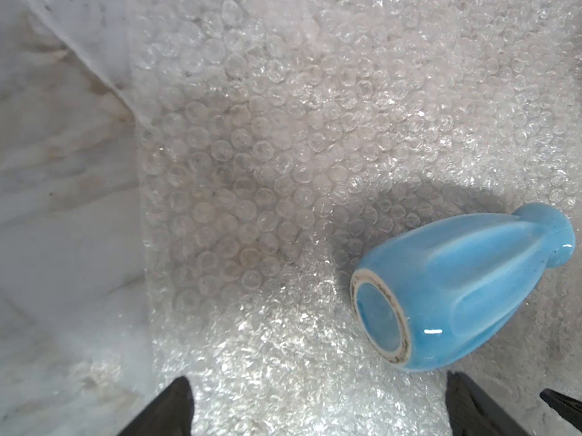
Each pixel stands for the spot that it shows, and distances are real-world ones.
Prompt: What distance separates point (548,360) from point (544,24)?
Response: 22.4 centimeters

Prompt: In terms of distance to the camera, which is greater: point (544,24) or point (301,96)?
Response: point (544,24)

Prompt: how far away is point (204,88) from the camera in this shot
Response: 14.1 centimeters

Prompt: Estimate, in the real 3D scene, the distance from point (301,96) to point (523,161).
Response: 15.8 centimeters

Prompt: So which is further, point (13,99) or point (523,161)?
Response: point (523,161)

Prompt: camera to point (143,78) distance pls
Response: 13.6 centimeters

